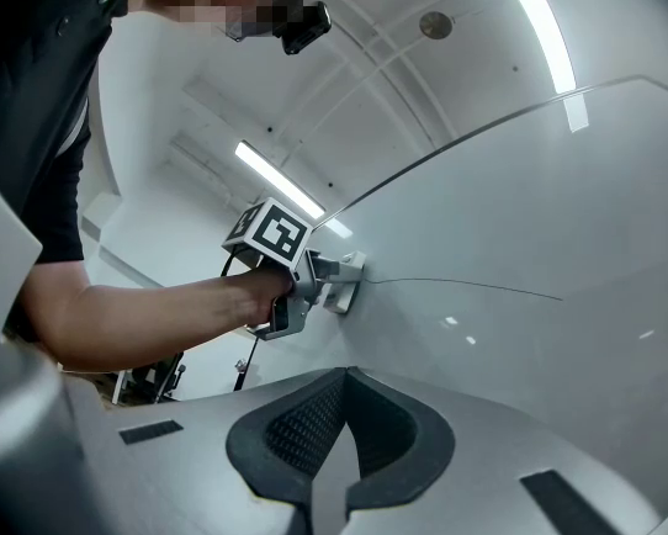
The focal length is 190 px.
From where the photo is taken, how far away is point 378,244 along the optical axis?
343mm

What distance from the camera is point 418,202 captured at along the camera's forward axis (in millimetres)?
315

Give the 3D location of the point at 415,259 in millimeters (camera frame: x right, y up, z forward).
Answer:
(118, 12, 252)

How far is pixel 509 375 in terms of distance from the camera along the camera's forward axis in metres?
0.099

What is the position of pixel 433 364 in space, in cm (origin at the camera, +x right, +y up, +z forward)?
(9.8, -9.8, 15.8)

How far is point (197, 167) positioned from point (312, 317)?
3.247 metres

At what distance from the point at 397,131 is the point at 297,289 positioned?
88.20 inches

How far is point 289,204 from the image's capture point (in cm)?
279.7

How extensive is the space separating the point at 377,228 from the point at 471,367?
1.000 ft

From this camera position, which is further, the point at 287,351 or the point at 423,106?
the point at 423,106

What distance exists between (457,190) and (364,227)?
0.217m

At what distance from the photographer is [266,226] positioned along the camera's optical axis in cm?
18.7

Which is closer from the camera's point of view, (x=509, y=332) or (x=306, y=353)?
(x=509, y=332)

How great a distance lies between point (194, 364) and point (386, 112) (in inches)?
155.21

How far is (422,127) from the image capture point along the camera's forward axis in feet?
4.923

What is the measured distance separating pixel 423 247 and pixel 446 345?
0.479ft

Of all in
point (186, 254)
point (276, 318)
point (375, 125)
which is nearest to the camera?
point (276, 318)

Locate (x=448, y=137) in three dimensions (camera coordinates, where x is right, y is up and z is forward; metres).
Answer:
(1.152, 1.383, 1.509)

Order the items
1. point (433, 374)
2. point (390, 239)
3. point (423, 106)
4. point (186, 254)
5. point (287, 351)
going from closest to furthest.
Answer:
point (433, 374), point (390, 239), point (287, 351), point (423, 106), point (186, 254)

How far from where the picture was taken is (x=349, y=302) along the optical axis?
28.8cm

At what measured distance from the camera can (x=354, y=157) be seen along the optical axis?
6.829 feet

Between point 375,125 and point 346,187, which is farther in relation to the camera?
point 346,187

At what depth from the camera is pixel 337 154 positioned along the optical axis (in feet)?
6.875
